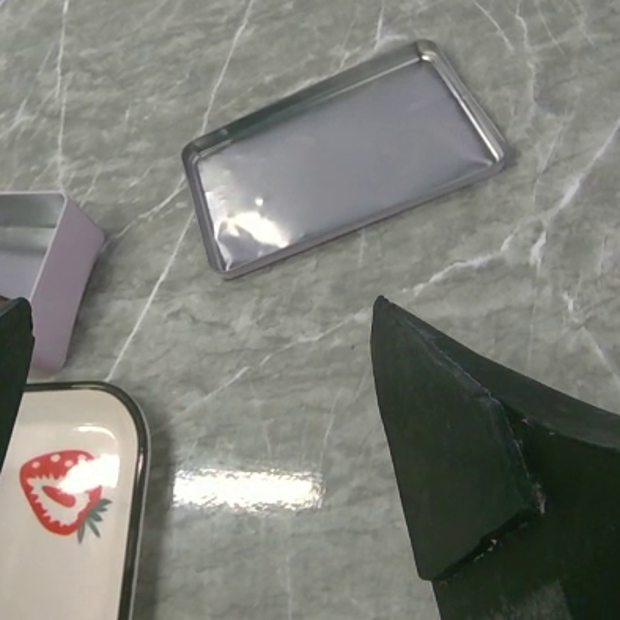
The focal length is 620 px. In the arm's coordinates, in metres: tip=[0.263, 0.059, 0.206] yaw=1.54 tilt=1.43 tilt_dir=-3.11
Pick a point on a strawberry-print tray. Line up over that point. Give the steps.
Strawberry-print tray: at (62, 534)
Spot straight below the gripper: (364, 471)
Gap right in the picture ~ -0.171 m
Gap up in the picture ~ -0.025 m
Picture right, in the arm's axes = (cos(yaw), sin(yaw)) = (cos(1.54), sin(1.54)) = (0.031, 1.000)
Picture up, in the arm's axes = (-sin(yaw), cos(yaw)) = (-1.000, 0.031)
Move = gap right * picture right + gap up * picture up = -0.171 * (0.031, 1.000) + (-0.025) * (-1.000, 0.031) = (0.020, -0.172) m
Goal = tip + move = (0.263, 0.059) + (0.020, -0.172) = (0.283, -0.113) m
Distance to move = sqrt(0.020**2 + (-0.172)**2) = 0.173 m
Lined up already (within 0.02 m)? 0.173 >= 0.02, so no
